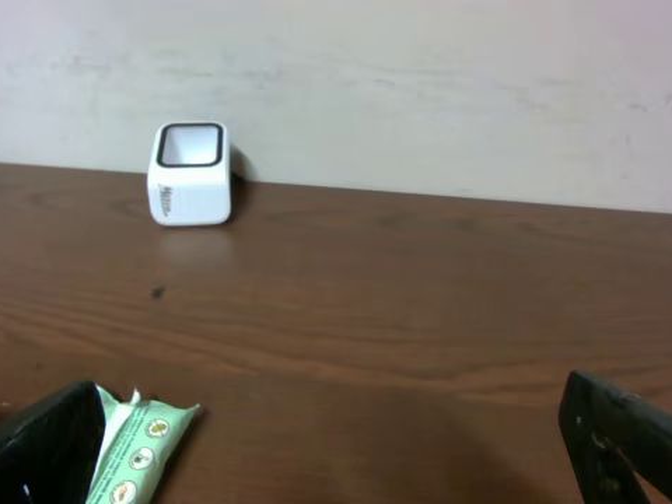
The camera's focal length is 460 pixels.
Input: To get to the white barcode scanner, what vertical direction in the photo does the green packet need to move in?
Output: up
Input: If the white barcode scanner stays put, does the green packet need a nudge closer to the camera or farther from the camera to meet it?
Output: farther
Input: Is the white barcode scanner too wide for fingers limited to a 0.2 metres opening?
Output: no
